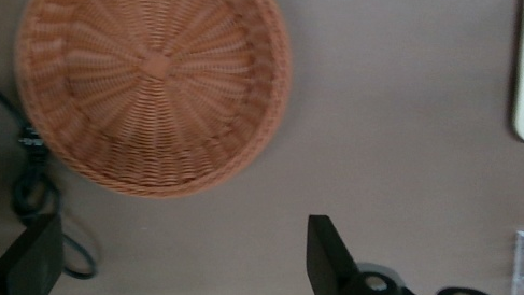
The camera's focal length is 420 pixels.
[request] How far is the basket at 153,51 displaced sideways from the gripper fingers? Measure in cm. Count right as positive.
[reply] -6.2
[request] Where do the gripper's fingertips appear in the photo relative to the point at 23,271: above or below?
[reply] above
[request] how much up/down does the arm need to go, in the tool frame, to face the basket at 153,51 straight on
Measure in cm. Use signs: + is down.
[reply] -4.1
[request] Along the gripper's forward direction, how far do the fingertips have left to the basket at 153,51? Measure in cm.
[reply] 33.1
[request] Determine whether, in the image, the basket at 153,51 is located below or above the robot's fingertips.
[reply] above
